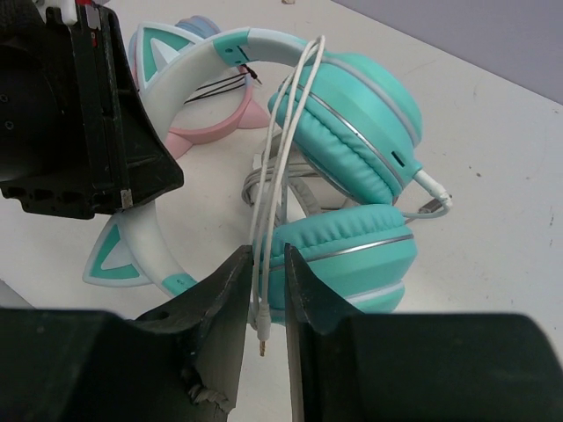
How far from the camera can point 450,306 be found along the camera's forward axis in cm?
41.5

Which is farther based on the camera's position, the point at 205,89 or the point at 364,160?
the point at 205,89

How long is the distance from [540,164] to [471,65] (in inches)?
8.38

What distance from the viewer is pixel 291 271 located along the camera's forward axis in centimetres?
11.8

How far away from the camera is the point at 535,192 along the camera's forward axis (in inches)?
19.29

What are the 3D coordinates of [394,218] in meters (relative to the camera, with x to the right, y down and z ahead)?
(0.054, 0.001, 0.165)

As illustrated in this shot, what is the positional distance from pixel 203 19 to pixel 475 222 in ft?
1.599

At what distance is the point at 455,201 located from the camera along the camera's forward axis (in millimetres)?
478

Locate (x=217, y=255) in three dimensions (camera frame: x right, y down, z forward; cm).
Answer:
(-8.0, 4.9, 43.0)

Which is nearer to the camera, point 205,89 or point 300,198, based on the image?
point 300,198

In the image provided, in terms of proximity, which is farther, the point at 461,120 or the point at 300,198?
the point at 461,120

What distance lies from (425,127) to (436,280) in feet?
0.800

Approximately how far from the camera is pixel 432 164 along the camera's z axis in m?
0.504

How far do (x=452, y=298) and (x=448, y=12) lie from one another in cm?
46.3

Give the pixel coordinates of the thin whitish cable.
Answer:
(286,132)

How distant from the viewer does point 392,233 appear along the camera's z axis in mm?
158

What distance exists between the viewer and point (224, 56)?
0.210 metres

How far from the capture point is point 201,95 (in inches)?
21.03
